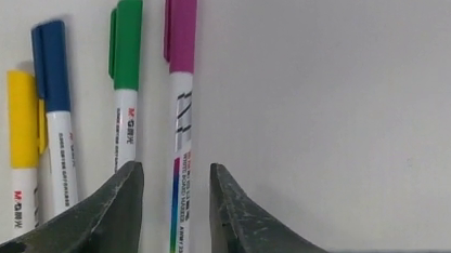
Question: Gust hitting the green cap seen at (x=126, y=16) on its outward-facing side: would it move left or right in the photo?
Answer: right

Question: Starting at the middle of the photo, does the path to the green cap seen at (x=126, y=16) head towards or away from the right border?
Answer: away from

